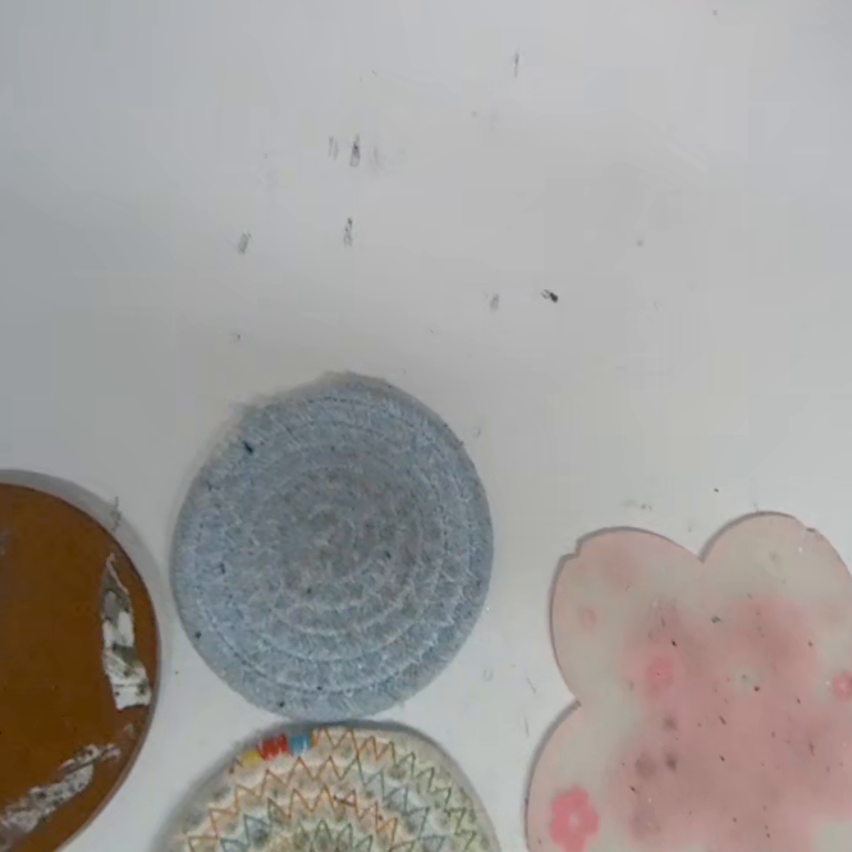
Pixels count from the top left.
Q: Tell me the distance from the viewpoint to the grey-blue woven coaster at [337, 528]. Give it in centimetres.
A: approximately 29.6 cm
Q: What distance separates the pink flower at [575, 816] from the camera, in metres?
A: approximately 0.278 m
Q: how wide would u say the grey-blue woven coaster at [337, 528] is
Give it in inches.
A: approximately 4.1 in
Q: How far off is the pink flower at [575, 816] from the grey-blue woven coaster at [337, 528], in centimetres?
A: approximately 11.8 cm
